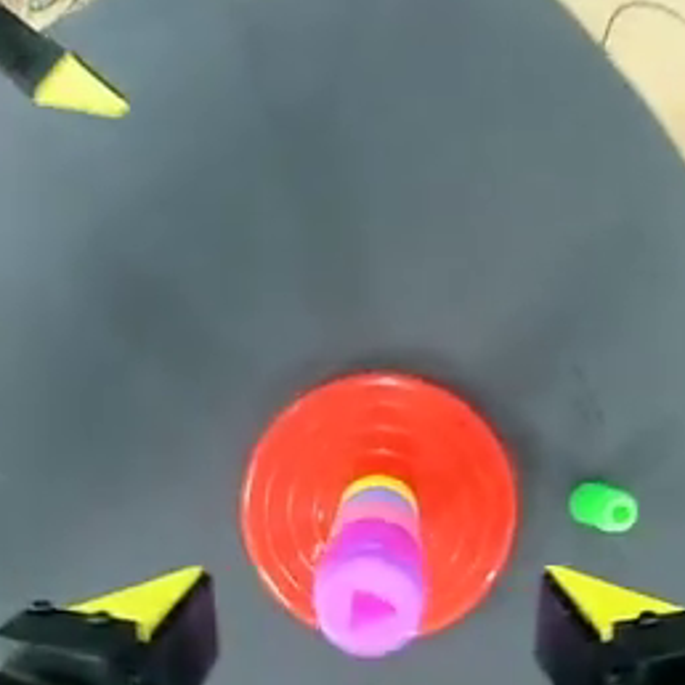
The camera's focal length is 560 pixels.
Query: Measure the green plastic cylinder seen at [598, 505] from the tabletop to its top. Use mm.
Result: Its top is 51 millimetres up.
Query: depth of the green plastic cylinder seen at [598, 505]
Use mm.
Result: The camera is 319 millimetres from the green plastic cylinder seen at [598, 505].
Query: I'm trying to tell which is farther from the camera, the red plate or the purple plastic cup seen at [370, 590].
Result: The red plate lies farther out.
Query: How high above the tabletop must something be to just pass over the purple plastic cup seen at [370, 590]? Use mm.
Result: Its top is 208 millimetres up.
